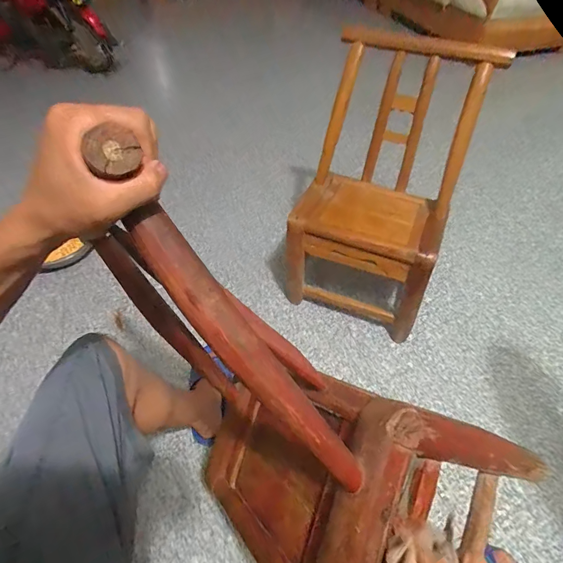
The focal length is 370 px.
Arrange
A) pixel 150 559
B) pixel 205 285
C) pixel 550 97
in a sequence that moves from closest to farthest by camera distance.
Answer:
1. pixel 205 285
2. pixel 150 559
3. pixel 550 97

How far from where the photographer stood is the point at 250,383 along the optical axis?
1.021ft

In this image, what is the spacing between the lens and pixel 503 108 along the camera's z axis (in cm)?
184.3

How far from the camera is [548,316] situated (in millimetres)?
1051

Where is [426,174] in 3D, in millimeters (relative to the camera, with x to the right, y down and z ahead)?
(574, -422, 1444)

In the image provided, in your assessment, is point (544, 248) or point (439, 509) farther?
point (544, 248)

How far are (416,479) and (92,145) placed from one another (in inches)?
17.01

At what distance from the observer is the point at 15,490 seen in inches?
15.79

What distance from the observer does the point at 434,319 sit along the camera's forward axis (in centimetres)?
106.1

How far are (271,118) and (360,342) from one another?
1.24m

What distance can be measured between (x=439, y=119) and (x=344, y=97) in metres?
0.66

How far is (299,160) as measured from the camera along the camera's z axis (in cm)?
166.5

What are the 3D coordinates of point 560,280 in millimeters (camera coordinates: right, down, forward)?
(857, -2, 1125)

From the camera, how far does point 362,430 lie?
38.7 centimetres

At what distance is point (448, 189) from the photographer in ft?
2.97

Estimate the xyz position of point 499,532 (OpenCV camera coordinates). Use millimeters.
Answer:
(438, 503, 734)

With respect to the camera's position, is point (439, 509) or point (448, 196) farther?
point (448, 196)

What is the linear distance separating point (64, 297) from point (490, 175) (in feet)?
5.25

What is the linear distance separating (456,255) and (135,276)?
103.6cm

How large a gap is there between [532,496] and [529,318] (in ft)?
1.57

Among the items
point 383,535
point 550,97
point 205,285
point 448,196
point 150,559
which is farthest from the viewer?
point 550,97

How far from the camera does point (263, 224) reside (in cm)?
131.9
